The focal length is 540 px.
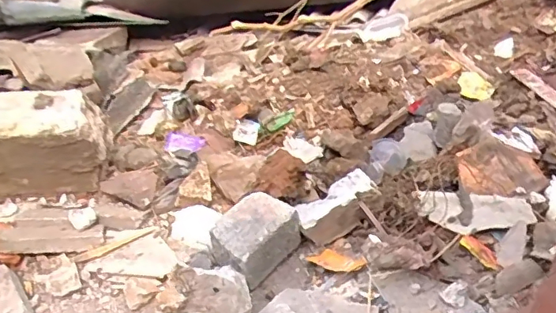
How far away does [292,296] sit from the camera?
0.820m

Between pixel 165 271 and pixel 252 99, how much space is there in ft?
1.896

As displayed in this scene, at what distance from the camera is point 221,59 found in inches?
67.67

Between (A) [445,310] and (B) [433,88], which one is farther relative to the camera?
(B) [433,88]

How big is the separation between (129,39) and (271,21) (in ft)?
2.221

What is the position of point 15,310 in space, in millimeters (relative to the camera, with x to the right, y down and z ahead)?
(-411, 240, 850)

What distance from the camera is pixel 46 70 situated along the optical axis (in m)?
1.421

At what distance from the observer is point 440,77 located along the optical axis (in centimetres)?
119.7

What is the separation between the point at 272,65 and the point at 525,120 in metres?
0.704

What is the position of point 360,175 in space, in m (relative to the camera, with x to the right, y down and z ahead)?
(0.149, 0.035, 0.973)

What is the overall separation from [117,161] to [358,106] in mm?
542

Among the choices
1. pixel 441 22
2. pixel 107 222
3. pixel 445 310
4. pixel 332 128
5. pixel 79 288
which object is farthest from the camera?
pixel 441 22

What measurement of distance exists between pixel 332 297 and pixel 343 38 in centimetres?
81.1

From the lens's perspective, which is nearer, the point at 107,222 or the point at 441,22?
the point at 107,222

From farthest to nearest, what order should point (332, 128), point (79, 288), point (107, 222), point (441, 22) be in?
point (441, 22), point (332, 128), point (107, 222), point (79, 288)

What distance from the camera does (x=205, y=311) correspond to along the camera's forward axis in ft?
2.590

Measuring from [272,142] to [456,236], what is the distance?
0.462m

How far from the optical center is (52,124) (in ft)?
3.459

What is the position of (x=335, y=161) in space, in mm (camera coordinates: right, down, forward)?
(110, 10, 1037)

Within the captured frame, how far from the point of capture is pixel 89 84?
4.713 ft

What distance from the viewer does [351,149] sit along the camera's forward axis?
1044 mm

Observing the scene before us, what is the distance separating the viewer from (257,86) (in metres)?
1.412

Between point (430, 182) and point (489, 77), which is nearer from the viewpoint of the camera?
point (430, 182)
